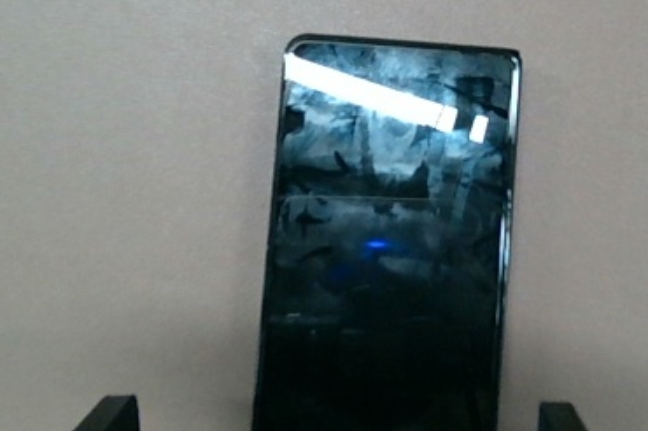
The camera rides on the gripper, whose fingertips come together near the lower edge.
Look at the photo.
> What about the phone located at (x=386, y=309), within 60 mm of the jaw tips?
Yes.
